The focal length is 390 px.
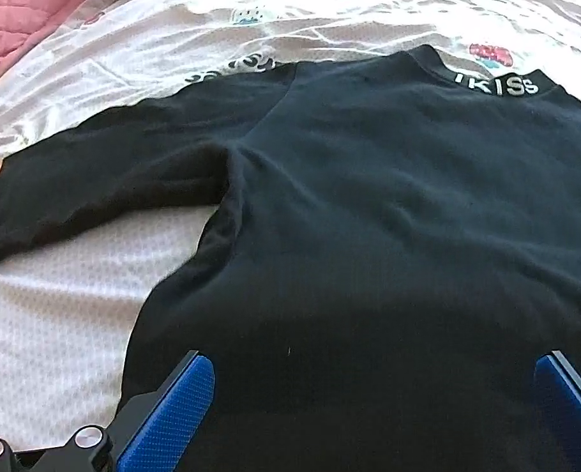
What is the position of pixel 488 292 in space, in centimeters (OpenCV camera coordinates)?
(9.9, 2.8, 17.9)

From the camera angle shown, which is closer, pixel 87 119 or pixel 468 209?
pixel 468 209

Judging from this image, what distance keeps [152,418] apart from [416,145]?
0.805 feet

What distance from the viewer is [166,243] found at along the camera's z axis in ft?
0.730

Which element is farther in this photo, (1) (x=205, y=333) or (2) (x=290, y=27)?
(2) (x=290, y=27)

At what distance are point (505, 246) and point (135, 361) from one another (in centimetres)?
20.4

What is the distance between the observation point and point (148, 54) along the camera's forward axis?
1.275ft

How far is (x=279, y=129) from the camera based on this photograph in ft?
0.879

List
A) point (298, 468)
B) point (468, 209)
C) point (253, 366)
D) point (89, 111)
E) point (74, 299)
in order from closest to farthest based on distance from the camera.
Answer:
point (298, 468)
point (253, 366)
point (74, 299)
point (468, 209)
point (89, 111)

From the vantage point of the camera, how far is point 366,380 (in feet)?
0.510

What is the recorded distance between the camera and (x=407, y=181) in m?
0.243

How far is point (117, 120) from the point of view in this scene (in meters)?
0.291

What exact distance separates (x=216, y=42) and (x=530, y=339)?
400 mm

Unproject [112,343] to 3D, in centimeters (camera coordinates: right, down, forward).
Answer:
(-9.4, 5.2, 18.2)

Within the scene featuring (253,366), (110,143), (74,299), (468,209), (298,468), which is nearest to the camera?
(298,468)

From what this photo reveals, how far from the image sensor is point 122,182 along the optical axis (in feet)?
0.771

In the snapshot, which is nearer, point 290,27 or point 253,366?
point 253,366

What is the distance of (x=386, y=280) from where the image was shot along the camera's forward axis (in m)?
0.186

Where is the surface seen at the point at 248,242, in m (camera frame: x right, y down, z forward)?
(-0.022, 0.003, 0.201)

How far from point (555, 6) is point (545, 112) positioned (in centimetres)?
46.4

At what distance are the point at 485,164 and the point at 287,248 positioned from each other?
0.162 metres

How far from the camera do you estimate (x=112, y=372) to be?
171 mm

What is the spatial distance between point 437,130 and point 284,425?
0.235 meters
